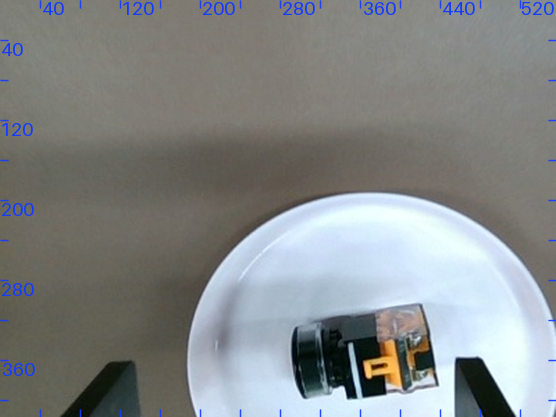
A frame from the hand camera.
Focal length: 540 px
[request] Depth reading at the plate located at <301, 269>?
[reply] Roughly 27.7 cm.
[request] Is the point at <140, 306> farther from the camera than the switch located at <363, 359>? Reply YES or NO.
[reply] YES
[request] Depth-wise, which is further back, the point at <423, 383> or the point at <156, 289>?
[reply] I think the point at <156, 289>.
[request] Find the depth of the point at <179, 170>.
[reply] Around 28.3 cm.
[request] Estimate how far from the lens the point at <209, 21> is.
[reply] I'd estimate 26.5 cm.
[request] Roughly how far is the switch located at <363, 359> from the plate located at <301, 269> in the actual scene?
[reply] ~5.5 cm
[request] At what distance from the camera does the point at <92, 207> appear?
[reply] Estimated at 29.5 cm.
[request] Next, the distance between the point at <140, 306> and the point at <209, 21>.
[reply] The distance is about 15.5 cm.
